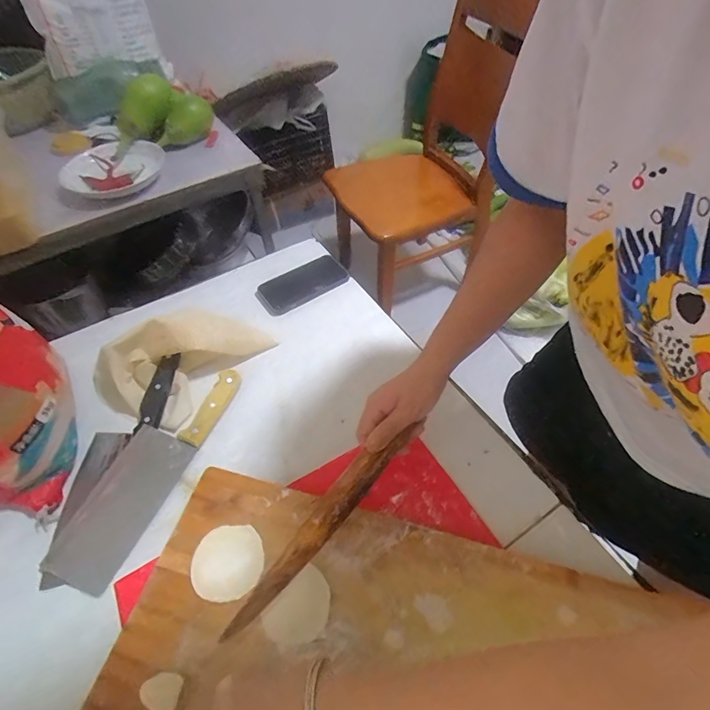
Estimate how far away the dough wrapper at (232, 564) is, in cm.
42.0
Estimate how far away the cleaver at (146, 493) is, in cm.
50.5
